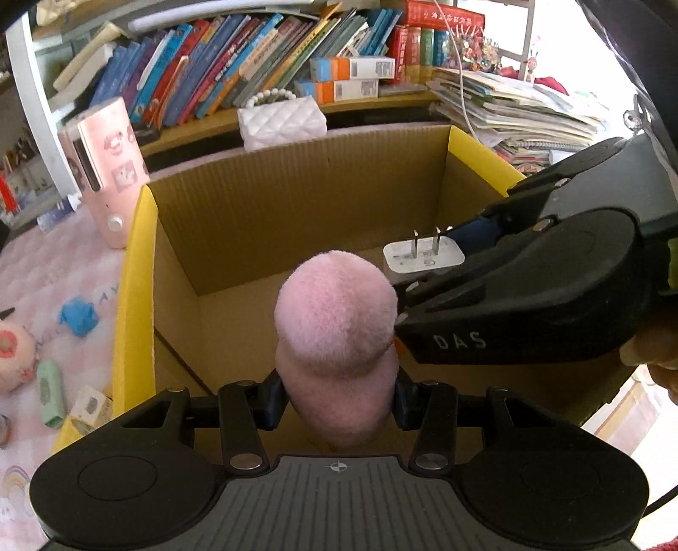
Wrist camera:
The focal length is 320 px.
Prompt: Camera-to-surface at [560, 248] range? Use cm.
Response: 7.0 cm

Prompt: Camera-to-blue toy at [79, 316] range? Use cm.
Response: 22.8 cm

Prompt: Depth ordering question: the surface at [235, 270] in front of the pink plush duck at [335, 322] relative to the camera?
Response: no

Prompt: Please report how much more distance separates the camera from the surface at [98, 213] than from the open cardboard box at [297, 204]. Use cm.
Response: 4.0 cm

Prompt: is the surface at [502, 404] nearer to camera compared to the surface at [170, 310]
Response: yes

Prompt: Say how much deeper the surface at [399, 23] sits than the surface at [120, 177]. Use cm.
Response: 19.7 cm

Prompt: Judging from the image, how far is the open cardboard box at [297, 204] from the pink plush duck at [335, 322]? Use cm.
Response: 16.2 cm

